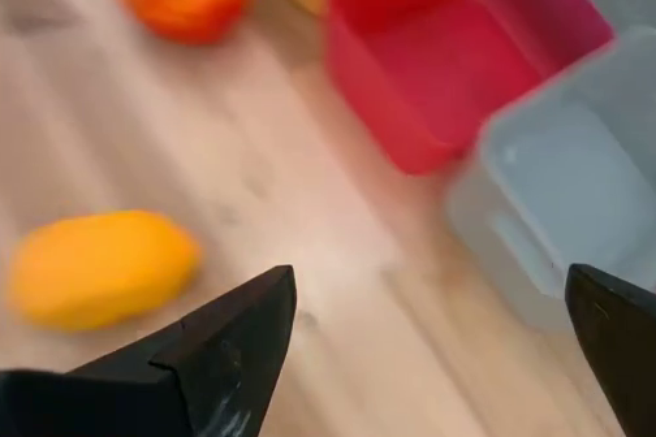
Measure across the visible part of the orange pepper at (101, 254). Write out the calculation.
True size ≈ 5.1 cm
Edges: (96, 213), (111, 324)
Size in the image = √((111 - 96)² + (324 - 213)²) = 112 px
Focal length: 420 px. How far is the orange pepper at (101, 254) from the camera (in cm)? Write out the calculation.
Depth = focal length × true size / size in the image = 420 × 5.1 / 112 = 19.1 cm
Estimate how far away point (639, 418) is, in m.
0.08
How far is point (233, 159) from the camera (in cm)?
26.4
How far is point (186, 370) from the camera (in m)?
0.06
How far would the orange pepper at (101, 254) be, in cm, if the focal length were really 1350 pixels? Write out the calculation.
Depth = focal length × true size / size in the image = 1350 × 5.1 / 112 = 61.5 cm
